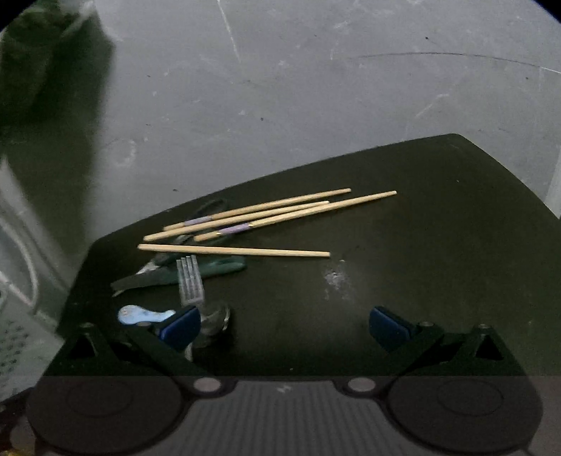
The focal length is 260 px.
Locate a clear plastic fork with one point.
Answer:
(190,282)

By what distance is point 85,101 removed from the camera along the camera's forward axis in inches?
10.37

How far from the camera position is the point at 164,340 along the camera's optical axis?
0.087 m

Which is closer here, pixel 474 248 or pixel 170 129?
pixel 474 248

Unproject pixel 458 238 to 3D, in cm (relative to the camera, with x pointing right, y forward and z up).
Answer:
(16.9, 21.0, -0.8)

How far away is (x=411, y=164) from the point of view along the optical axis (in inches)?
12.32

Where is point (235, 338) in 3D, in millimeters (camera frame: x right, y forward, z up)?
(-38, 204, -91)

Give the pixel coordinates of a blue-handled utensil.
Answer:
(142, 316)

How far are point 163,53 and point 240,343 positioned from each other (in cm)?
33.8

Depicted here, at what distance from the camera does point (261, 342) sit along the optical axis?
195 mm

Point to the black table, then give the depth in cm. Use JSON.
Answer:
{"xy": [423, 246], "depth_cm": 21.7}

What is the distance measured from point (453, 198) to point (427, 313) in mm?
150

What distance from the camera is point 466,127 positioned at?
35.4cm

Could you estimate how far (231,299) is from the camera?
9.24 inches

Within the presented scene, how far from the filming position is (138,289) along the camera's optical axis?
0.282 meters

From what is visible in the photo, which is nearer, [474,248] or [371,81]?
[474,248]

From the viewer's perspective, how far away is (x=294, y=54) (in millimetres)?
279

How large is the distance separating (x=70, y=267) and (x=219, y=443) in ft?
2.067

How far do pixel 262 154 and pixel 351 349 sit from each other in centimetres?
28.3

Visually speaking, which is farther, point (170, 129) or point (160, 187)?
point (160, 187)
